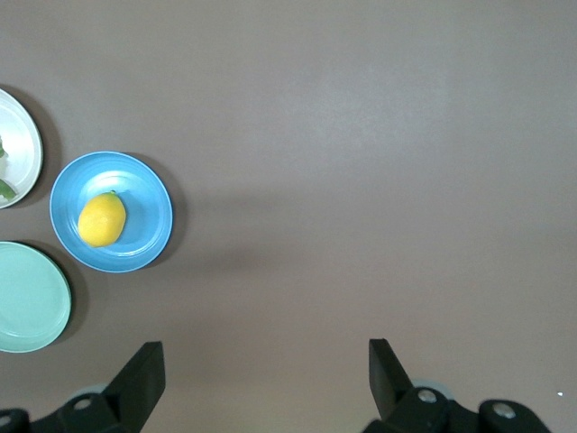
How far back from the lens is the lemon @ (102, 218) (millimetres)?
Around 510 millimetres.
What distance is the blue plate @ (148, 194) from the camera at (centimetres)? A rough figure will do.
Around 57 centimetres.
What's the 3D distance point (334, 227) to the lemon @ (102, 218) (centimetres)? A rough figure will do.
Around 36 centimetres.
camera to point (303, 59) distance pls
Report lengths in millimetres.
Around 536 millimetres.
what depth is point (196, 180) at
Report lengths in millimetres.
Around 570 millimetres.
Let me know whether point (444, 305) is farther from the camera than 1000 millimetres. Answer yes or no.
No.
